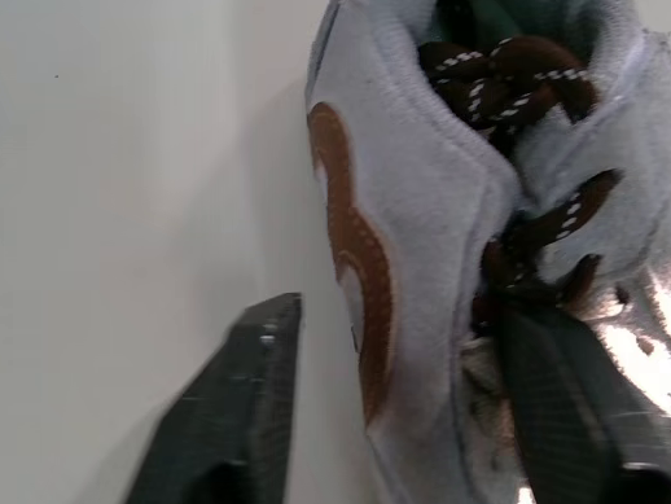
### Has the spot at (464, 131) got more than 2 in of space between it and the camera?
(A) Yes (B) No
A

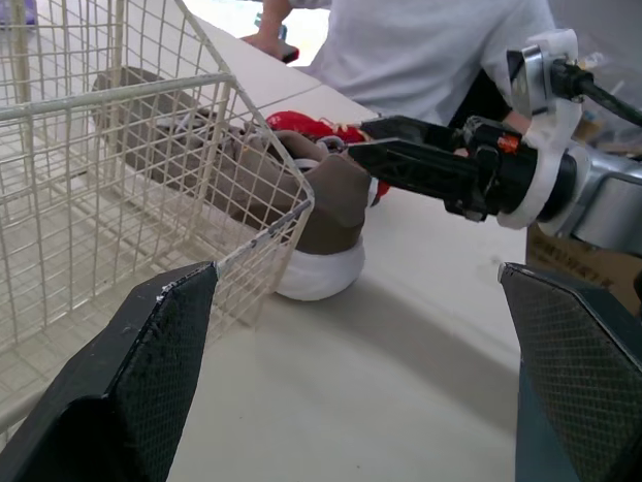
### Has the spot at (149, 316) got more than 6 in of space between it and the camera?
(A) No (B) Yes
A

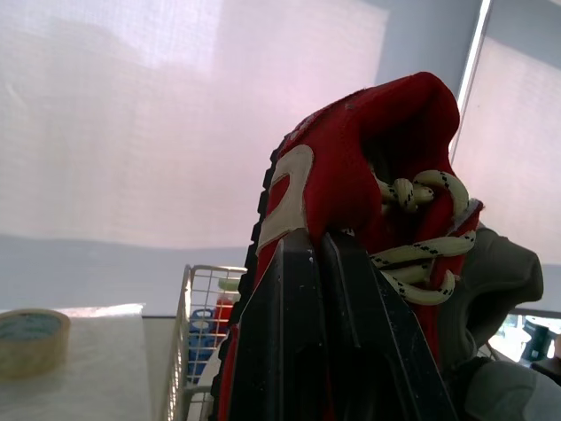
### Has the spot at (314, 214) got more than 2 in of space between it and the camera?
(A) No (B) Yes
B

